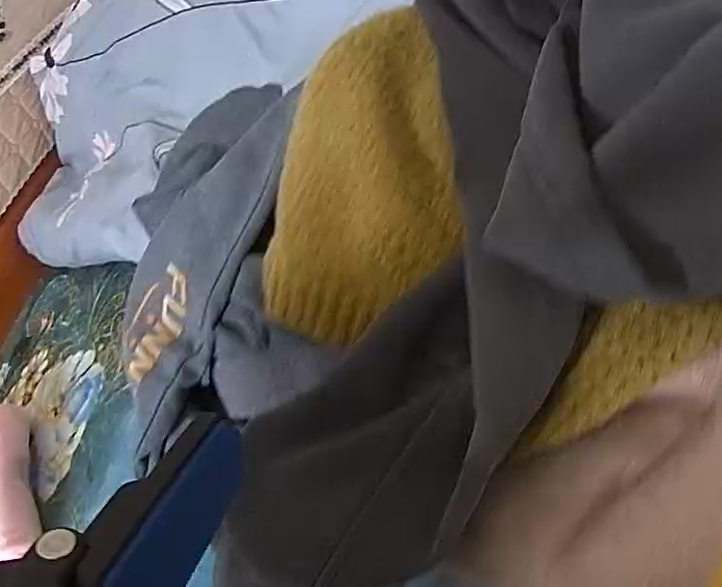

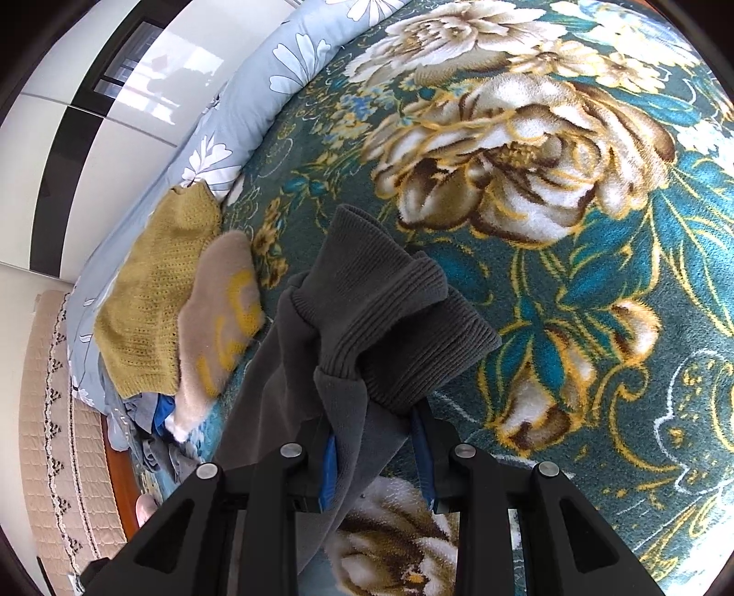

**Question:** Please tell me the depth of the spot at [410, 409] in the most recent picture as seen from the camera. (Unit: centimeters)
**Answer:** Roughly 10.5 cm.

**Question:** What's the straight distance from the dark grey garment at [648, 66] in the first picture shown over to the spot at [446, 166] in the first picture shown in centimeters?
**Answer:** ~10.9 cm

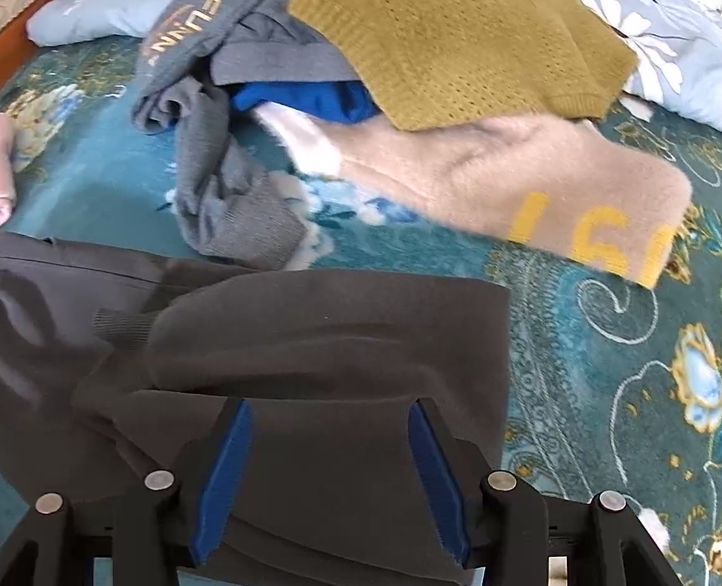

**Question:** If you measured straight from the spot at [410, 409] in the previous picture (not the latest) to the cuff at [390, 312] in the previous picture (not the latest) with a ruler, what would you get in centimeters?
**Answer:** approx 4.1 cm

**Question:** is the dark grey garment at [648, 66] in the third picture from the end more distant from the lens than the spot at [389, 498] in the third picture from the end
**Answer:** No

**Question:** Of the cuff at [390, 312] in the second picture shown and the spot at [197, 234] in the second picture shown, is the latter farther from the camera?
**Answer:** Yes

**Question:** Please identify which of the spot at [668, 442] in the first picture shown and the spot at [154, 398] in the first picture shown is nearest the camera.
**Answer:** The spot at [668, 442] in the first picture shown is nearer the lens.

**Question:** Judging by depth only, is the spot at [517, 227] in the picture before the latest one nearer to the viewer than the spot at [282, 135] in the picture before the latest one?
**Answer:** Yes

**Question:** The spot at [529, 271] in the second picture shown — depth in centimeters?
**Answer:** Roughly 13.3 cm from the viewpoint.

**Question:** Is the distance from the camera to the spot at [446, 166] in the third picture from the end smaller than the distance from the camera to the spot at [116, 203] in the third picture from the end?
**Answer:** Yes

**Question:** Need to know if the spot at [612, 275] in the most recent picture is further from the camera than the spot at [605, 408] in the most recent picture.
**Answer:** Yes

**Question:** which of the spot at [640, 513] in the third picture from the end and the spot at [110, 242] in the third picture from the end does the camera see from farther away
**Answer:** That would be the spot at [110, 242] in the third picture from the end.

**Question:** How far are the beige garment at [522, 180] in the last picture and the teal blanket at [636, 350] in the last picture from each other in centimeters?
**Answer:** About 15.1 cm apart.

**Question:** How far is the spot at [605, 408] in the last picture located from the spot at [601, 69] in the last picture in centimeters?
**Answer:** They're about 36.4 cm apart.

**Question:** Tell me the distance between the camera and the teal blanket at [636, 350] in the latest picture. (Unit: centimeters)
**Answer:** 23.0 cm.

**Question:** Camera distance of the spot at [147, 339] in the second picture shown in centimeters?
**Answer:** Somewhere near 34.5 cm.

